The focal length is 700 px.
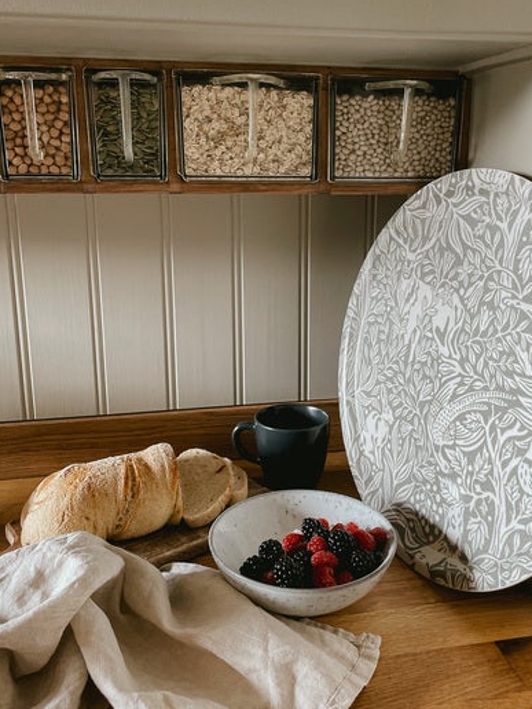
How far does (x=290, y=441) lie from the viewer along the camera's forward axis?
3.52 feet

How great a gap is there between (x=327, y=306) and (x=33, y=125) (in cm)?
59

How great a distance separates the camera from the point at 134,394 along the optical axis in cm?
125

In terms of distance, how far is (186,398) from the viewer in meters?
1.27

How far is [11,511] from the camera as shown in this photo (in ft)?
3.67

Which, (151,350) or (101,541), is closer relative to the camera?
(101,541)

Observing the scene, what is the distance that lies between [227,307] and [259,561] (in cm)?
51

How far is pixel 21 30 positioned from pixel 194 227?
0.46 m

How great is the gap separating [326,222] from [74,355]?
49 centimetres

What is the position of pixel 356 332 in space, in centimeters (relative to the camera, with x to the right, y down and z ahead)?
(14, -3, 110)

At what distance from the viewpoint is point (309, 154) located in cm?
100

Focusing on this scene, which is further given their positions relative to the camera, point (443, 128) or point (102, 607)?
point (443, 128)

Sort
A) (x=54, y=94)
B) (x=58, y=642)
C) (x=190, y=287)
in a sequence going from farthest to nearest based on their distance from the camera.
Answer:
1. (x=190, y=287)
2. (x=54, y=94)
3. (x=58, y=642)

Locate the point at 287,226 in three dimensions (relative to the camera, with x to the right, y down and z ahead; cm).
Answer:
(4, -22, 121)

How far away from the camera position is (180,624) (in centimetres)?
82

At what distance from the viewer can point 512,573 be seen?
32.5 inches

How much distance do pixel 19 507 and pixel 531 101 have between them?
95 cm

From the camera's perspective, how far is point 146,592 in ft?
2.65

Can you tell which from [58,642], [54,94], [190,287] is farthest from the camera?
[190,287]

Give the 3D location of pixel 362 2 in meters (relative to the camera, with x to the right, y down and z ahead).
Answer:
(0.11, -0.40, 0.78)

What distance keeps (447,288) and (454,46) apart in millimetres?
307

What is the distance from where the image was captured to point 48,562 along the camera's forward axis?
79 centimetres

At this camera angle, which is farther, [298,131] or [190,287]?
[190,287]
